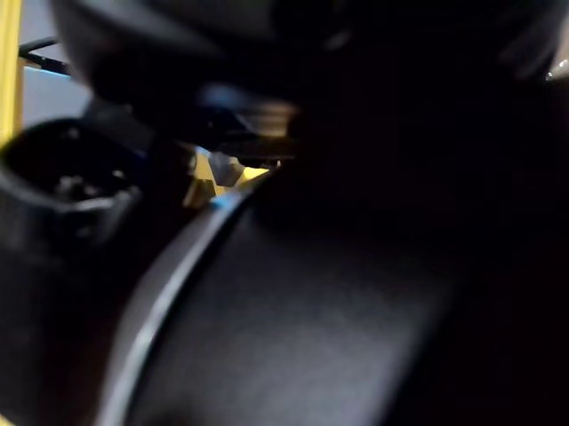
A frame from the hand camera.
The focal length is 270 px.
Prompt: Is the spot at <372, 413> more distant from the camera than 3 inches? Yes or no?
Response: no

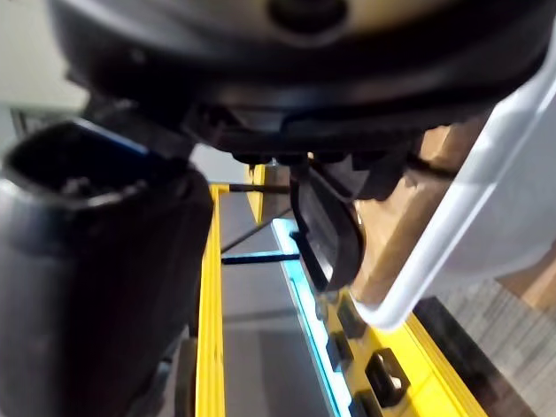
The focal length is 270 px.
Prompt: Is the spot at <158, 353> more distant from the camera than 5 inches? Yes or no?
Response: no

